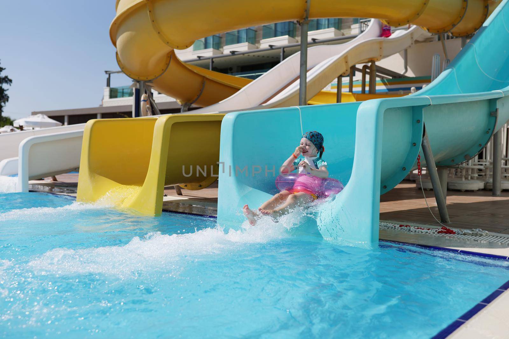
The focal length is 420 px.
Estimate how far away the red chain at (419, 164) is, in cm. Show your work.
Opposite edges: (418, 154), (419, 177)
Real size ~ 22.1 cm
Apparent size = sqrt((419 - 418)**2 + (177 - 154)**2) = 23 px
Distance from the camera = focal length * real size / apparent size = 420 * 22.1 / 23 = 403.6 cm
